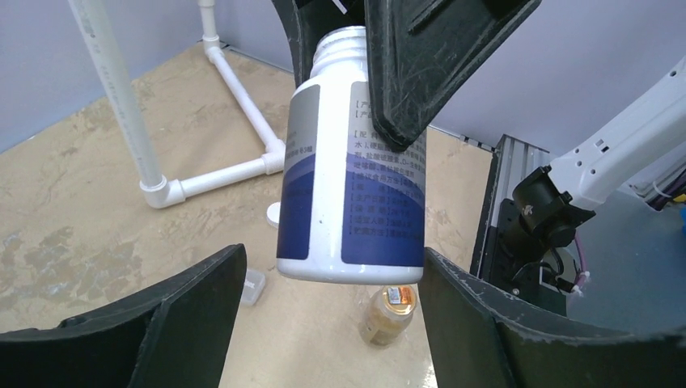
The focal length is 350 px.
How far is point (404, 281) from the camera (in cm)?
10.4
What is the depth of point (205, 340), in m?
0.105
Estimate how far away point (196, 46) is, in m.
0.787
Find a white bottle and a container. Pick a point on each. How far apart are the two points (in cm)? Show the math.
White bottle: at (351, 216), depth ≈ 10.1 cm
Container: at (389, 310), depth ≈ 35.8 cm
Gap across the image ≈ 12.0 cm
Depth gap = 35.8 - 10.1 = 25.7 cm
Distance = sqrt(gap across the image^2 + depth gap^2) = sqrt(12.0^2 + 25.7^2) = 28.4 cm
